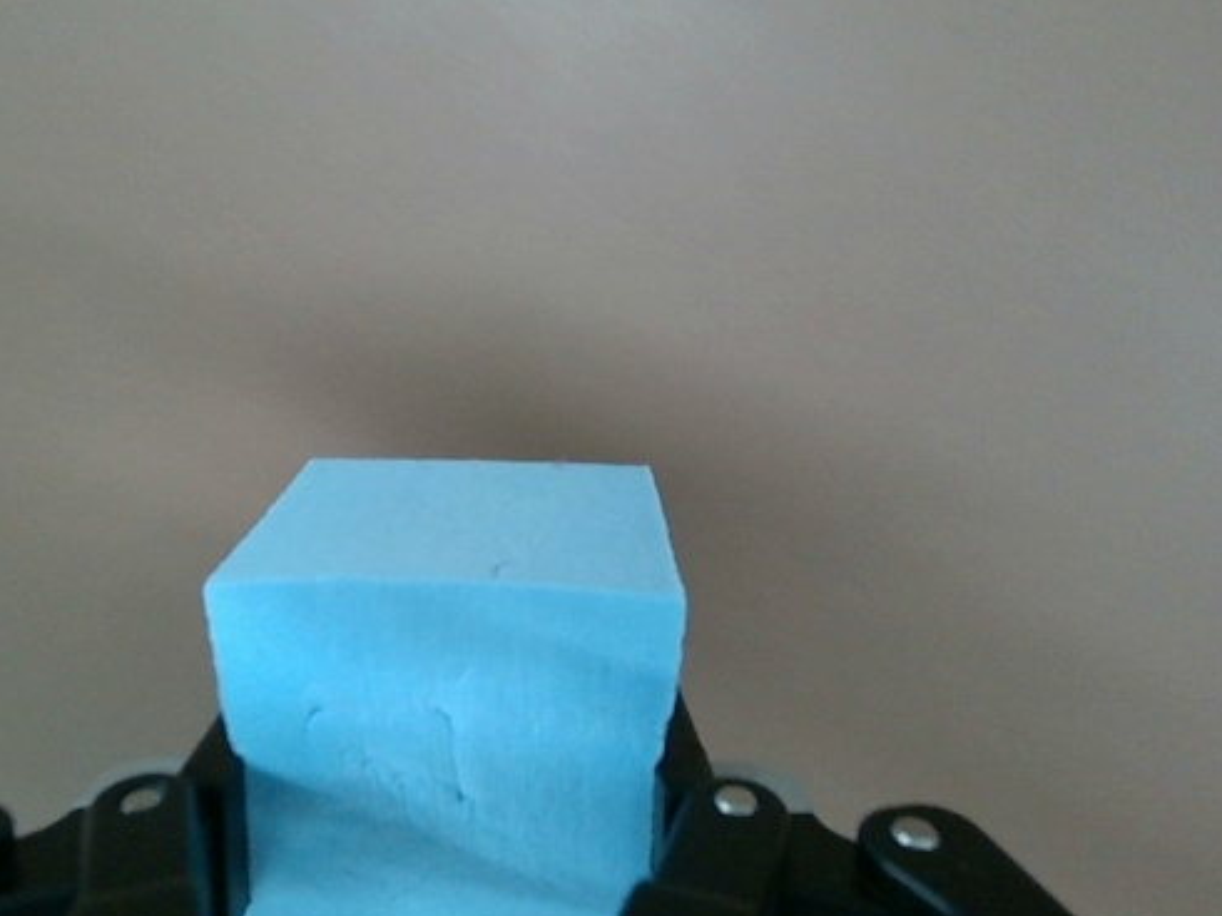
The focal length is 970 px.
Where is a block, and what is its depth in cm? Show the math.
Pixel: (446, 638)
Opposite edges: (220, 695), (673, 695)
Span in the image = 673 - 220 = 453 px
Physical span ~ 6.1 cm
Depth = focal length * physical span / span in the image = 970 * 6.1 / 453 = 13.1 cm
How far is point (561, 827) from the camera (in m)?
0.13
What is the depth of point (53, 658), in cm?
34.9
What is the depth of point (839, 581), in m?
0.33
